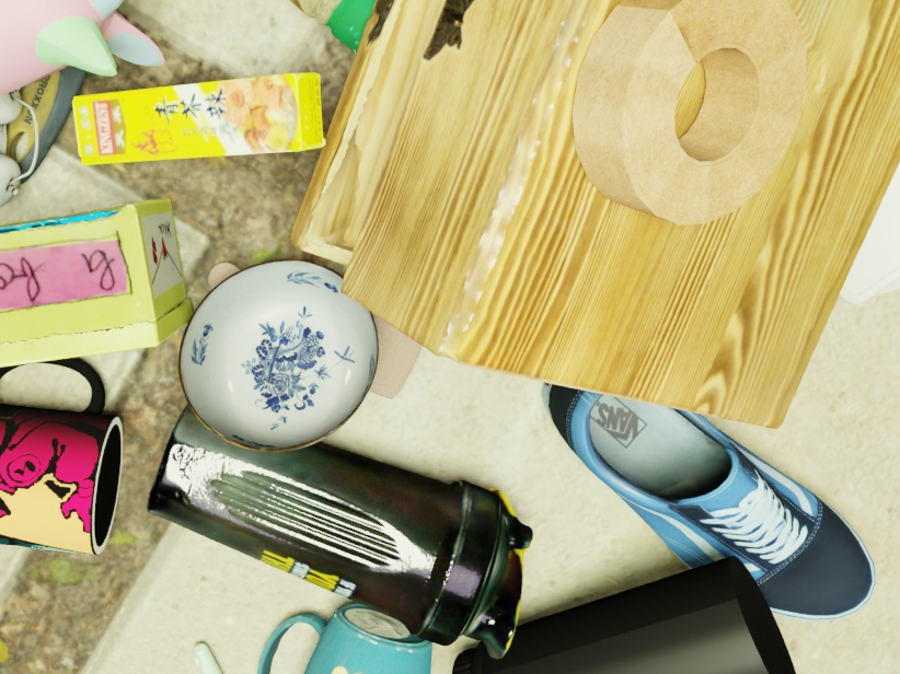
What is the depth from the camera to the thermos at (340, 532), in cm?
59.6
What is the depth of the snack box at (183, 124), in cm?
55.3
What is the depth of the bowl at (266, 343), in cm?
57.7
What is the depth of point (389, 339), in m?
0.61
